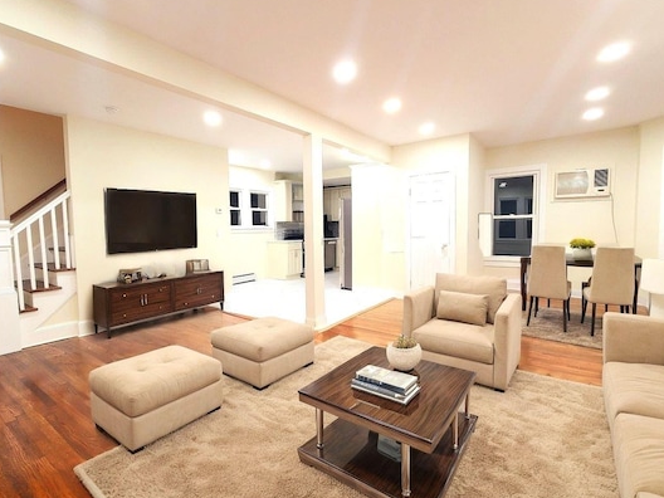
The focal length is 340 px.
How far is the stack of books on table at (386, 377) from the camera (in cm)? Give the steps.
Edges: (356, 371), (415, 386)
True size ≈ 32.8 cm
Size in the image = sqrt((415 - 356)^2 + (386 - 371)^2) = 61 px
Distance from the camera = focal length * true size / size in the image = 340 * 32.8 / 61 = 182.8 cm
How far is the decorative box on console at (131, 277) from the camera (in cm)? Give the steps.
Edges: (117, 277), (143, 276)
True size ≈ 33.5 cm
Size in the image = sqrt((143 - 117)^2 + (277 - 276)^2) = 26 px
Distance from the camera = focal length * true size / size in the image = 340 * 33.5 / 26 = 438.1 cm
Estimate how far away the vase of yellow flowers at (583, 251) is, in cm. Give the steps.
Edges: (569, 247), (595, 247)
True size ≈ 33.8 cm
Size in the image = 595 - 569 = 26 px
Distance from the camera = focal length * true size / size in the image = 340 * 33.8 / 26 = 442.0 cm
